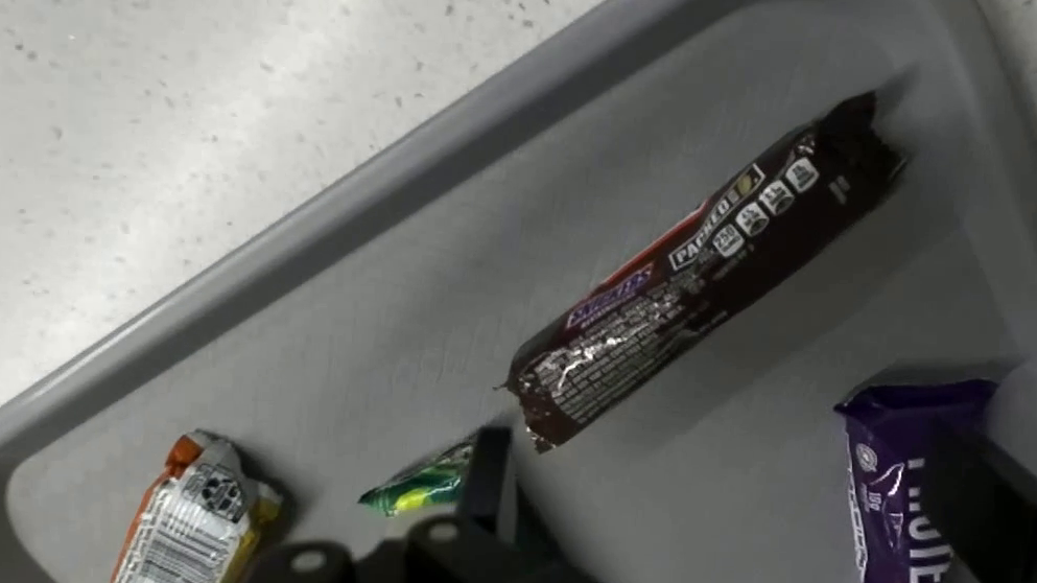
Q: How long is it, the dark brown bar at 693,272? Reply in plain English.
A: It's about 13.1 centimetres long.
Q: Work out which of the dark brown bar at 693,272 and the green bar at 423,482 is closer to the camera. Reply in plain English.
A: That would be the dark brown bar.
